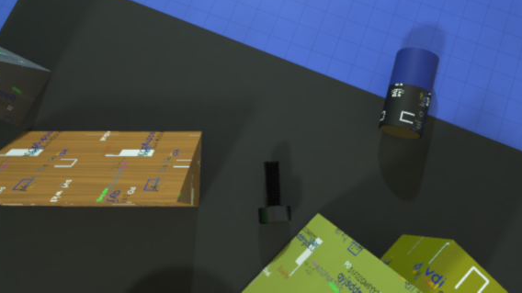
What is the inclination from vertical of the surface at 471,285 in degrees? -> 90 deg
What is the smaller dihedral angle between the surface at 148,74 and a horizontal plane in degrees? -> 0 deg
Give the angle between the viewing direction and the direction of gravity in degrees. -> 10 deg
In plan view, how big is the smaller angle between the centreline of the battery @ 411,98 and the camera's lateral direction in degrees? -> 74 deg
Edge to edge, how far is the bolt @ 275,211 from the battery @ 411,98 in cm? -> 6.4 cm
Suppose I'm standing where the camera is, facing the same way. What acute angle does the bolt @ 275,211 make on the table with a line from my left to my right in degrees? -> 86 deg
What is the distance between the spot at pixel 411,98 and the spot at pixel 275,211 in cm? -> 10.2 cm
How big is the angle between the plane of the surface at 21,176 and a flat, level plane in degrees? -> 54 deg
